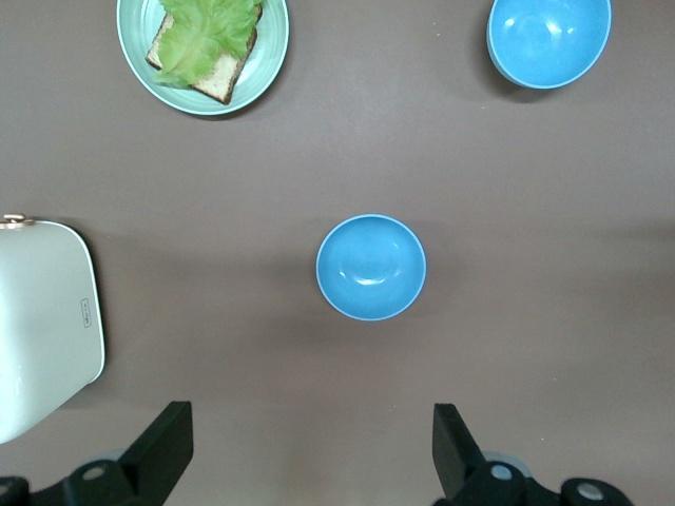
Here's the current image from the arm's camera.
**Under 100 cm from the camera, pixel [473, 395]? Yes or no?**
Yes.

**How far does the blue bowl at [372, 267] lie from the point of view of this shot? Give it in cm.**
Estimated at 55.2 cm.

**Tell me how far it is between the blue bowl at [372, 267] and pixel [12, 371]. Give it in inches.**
Around 16.3 in, point to point.

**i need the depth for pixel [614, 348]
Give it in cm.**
57.9 cm.

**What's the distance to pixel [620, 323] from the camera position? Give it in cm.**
Its depth is about 57.1 cm.

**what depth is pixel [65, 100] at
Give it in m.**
Close to 0.514 m.

